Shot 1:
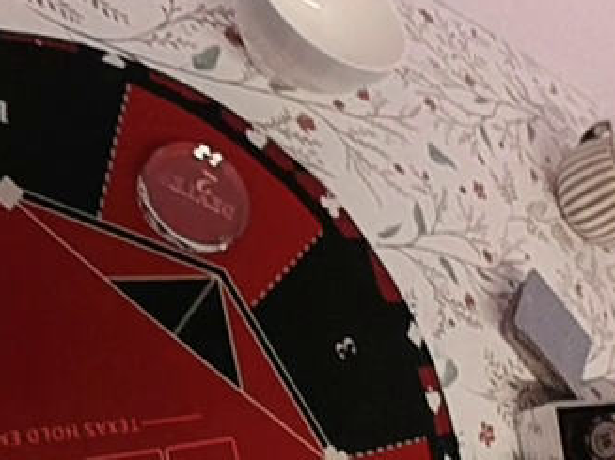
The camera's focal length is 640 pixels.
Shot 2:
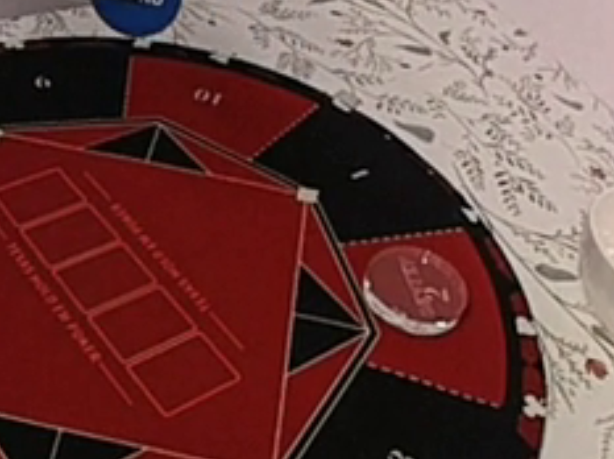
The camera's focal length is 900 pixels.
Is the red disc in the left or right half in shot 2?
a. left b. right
b.

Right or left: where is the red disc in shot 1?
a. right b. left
b.

